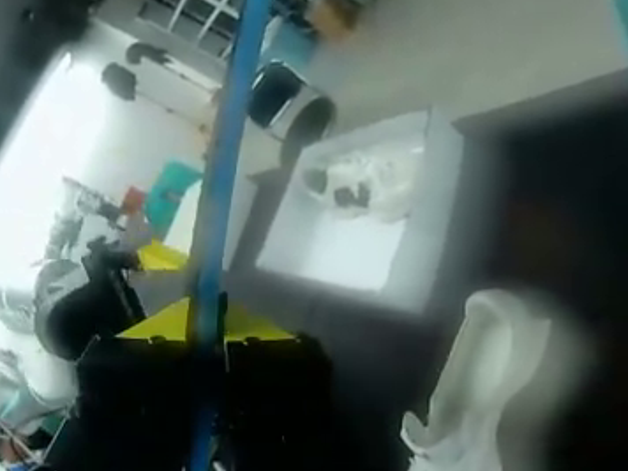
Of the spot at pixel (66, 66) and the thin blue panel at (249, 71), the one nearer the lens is the thin blue panel at (249, 71).
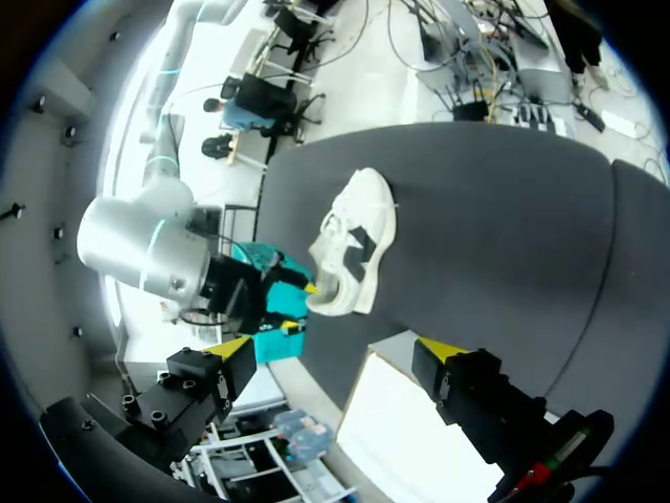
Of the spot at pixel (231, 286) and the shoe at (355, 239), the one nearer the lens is the spot at pixel (231, 286).
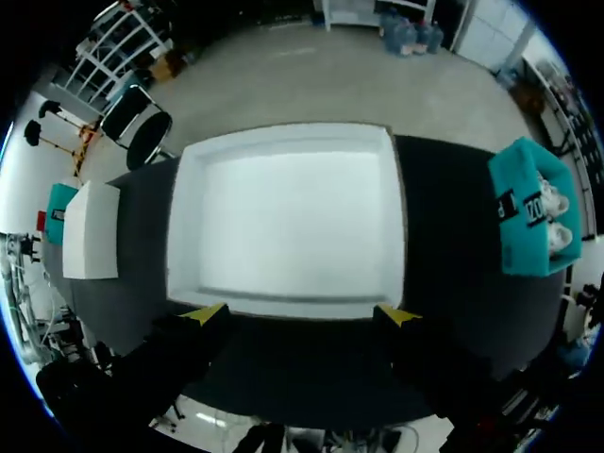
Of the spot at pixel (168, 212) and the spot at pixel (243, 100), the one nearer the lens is the spot at pixel (168, 212).
